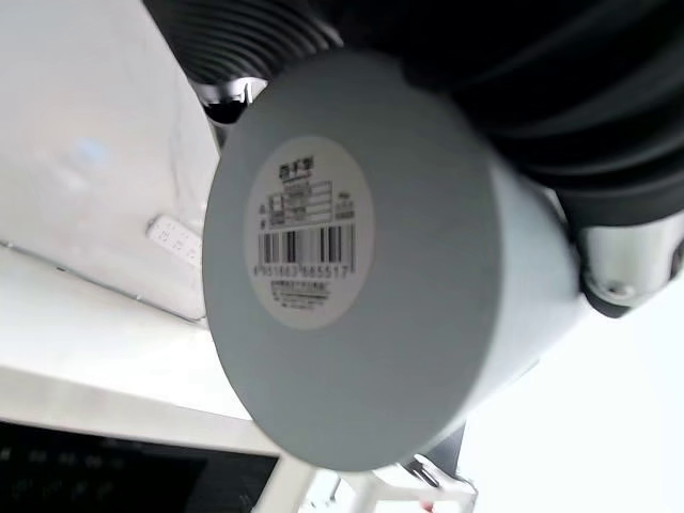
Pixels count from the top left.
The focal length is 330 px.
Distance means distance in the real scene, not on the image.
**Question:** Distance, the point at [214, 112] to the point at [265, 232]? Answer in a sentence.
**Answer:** The segment joining the point at [214, 112] and the point at [265, 232] has a length of 4.0 cm.

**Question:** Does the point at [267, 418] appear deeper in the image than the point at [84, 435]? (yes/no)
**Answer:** no

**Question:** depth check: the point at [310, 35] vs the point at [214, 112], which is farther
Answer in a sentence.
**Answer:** Of the pair the point at [310, 35] and the point at [214, 112], the one farther out is the point at [214, 112].

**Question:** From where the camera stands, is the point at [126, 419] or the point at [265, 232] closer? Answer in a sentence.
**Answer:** From the camera's viewpoint, the closer of the point at [126, 419] and the point at [265, 232] is the point at [265, 232].

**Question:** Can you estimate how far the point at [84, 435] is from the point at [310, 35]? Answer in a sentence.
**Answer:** The estimated distance from the point at [84, 435] to the point at [310, 35] is 35.1 cm.

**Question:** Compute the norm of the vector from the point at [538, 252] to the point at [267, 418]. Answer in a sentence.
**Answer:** The point at [538, 252] and the point at [267, 418] sit about 6.8 cm from each other.

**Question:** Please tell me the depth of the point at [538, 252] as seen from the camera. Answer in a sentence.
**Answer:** The point at [538, 252] lies at roughly 5.9 cm from the camera.

